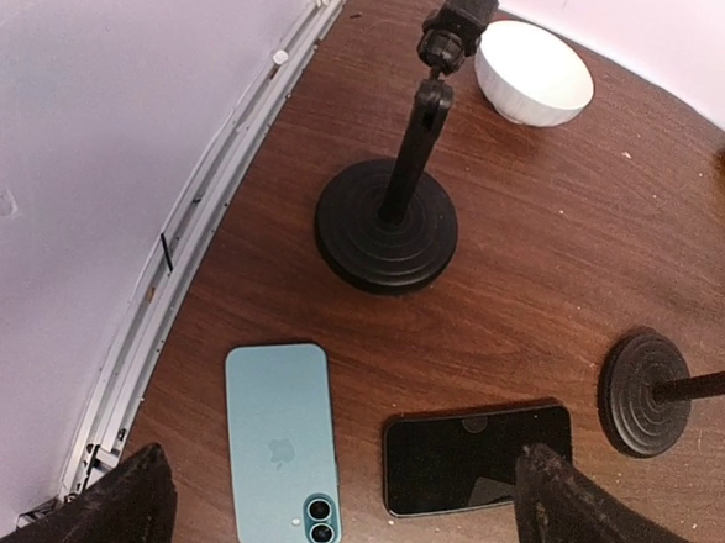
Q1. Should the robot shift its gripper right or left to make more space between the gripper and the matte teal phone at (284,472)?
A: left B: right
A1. B

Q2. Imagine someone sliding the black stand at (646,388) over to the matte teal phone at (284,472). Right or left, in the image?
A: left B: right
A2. A

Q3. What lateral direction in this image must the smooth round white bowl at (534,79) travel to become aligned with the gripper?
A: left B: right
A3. A

